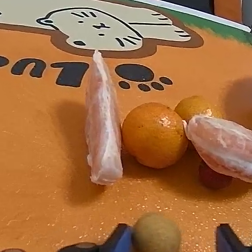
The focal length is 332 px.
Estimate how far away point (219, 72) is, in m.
0.351
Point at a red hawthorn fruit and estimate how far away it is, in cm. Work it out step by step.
Location: (213, 177)
Edges: (198, 172), (226, 187)
Size in pixels = √((226 − 198)² + (187 − 172)²) = 32 px
True size ≈ 2.2 cm
Distance = focal length × true size ÷ size in pixels = 332 × 2.2 ÷ 32 = 22.8 cm
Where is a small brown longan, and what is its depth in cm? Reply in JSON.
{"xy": [156, 239], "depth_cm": 15.2}
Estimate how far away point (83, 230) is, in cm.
17.4
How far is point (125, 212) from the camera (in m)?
0.191
